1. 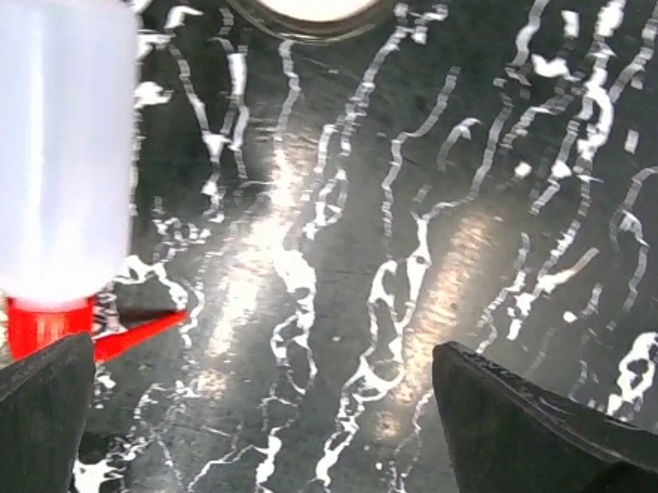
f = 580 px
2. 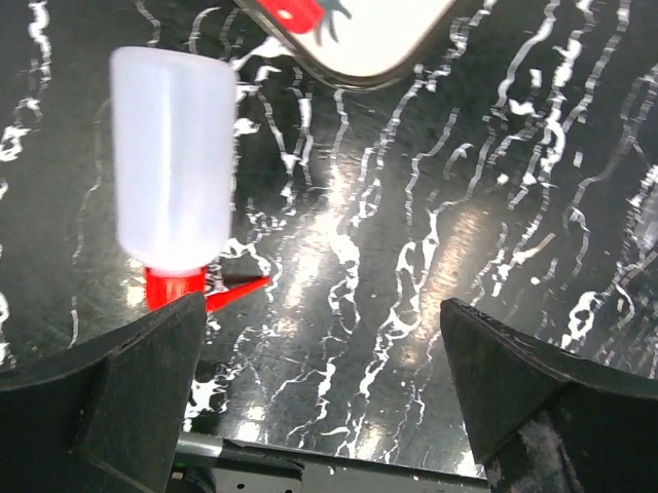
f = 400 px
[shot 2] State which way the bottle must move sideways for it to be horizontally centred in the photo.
right
